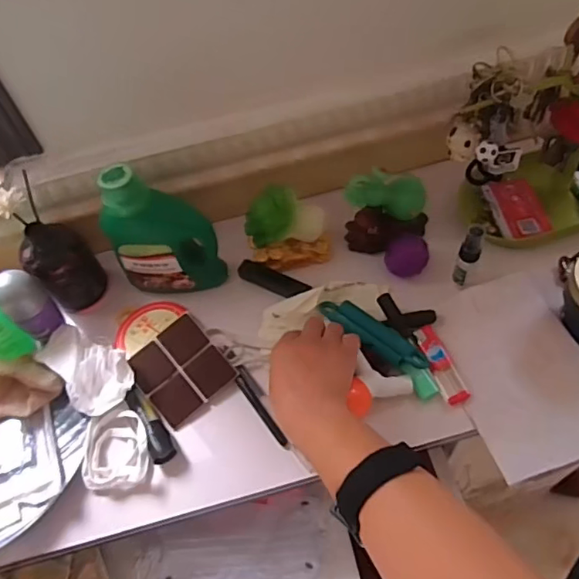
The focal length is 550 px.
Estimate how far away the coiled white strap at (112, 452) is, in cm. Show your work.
Edge pixels: (122, 403), (122, 490)
Physical size ≈ 8.4 cm
Size in pixels = 490 − 403 = 87 px
Distance = focal length × physical size ÷ size in pixels = 550 × 8.4 ÷ 87 = 53.1 cm
